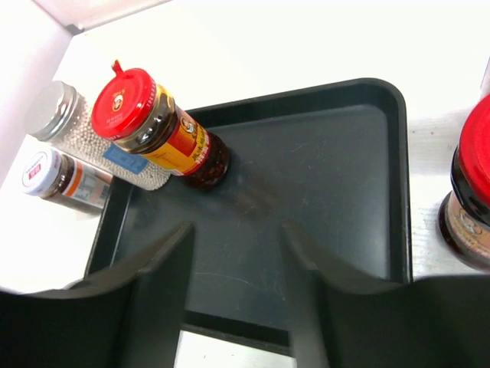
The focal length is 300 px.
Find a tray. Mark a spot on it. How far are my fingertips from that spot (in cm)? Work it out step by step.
Where the fingertips would meet: at (236, 225), depth ≈ 14.9 cm
Tray: at (318, 152), depth ≈ 29.5 cm
Ahead = object depth - fingertip depth = 29.5 - 14.9 = 14.6 cm
Right of the fingertips ≈ 7.6 cm
Down from the fingertips ≈ -5.2 cm
Distance = √(ahead² + right² + down²) = √(14.6² + 7.6² + (-5.2)²) = 17.3 cm
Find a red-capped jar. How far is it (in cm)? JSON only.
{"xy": [467, 183], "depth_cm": 12.0}
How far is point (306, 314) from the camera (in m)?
0.084
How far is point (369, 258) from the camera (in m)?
0.241
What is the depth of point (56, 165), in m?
0.346
